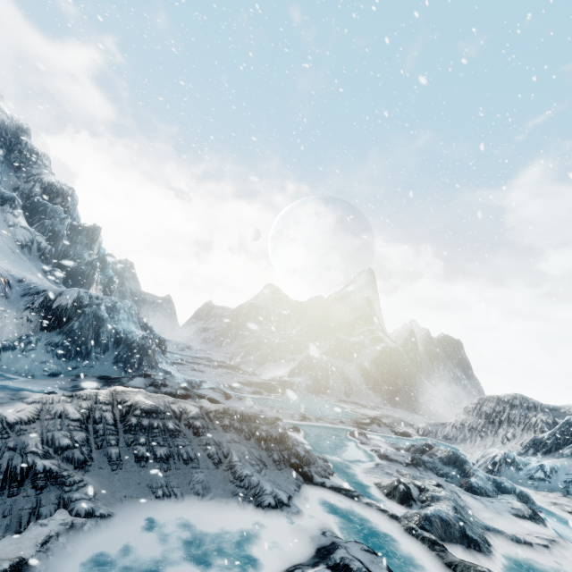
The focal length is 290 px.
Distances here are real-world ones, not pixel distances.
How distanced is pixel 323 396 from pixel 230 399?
23372mm

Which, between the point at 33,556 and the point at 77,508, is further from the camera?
the point at 77,508

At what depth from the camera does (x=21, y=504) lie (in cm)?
479

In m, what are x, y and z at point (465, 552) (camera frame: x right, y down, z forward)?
(4.35, 6.48, 6.95)

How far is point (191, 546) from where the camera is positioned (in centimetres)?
542

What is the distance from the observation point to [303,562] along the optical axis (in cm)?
522

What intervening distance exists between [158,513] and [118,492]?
3.10 feet

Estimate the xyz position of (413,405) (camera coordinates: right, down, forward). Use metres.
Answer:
(19.57, 18.33, 43.94)

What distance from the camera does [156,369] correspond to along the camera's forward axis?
64.8ft

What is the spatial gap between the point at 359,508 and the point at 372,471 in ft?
12.1

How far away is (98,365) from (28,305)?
5.44 meters

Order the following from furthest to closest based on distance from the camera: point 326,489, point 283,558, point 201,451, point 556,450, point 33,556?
1. point 556,450
2. point 326,489
3. point 201,451
4. point 283,558
5. point 33,556

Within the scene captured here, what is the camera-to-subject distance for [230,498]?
22.7 ft

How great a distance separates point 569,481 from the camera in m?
14.9

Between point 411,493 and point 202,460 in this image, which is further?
point 411,493

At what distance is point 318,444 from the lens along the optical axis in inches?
593

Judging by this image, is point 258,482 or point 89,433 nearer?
point 89,433

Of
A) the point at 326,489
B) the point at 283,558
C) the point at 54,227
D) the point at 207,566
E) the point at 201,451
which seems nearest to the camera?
the point at 207,566

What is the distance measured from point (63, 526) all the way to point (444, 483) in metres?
13.2

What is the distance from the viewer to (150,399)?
9.23 metres

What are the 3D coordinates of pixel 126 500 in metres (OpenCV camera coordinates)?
(-3.27, 4.41, 5.87)

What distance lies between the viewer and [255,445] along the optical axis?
9195 mm

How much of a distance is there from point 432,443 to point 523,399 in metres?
15.0
